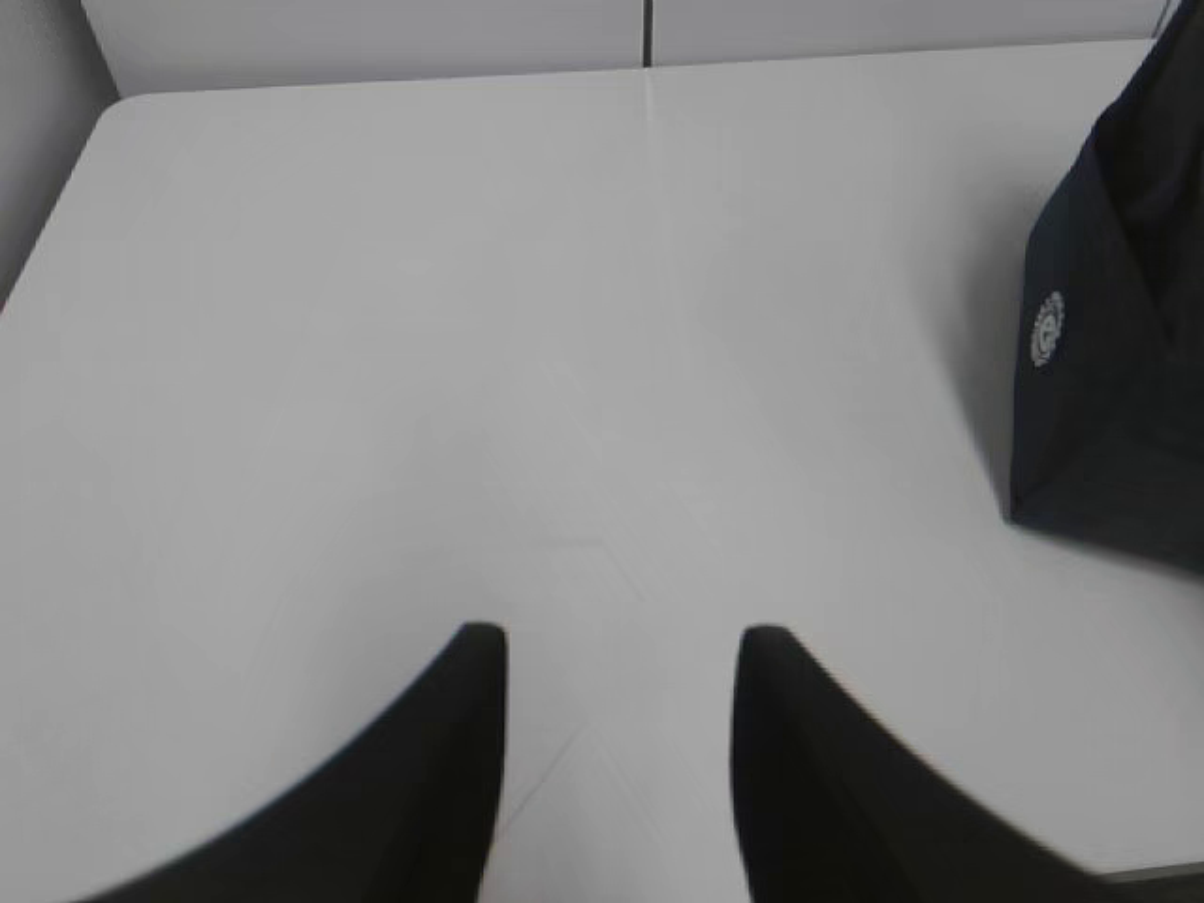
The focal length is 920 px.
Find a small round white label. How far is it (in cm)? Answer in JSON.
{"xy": [1048, 330], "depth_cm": 41.8}
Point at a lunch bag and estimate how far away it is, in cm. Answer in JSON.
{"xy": [1110, 377], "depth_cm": 35.6}
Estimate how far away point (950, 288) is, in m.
0.527
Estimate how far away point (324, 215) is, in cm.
57.6
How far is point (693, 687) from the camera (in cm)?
36.5
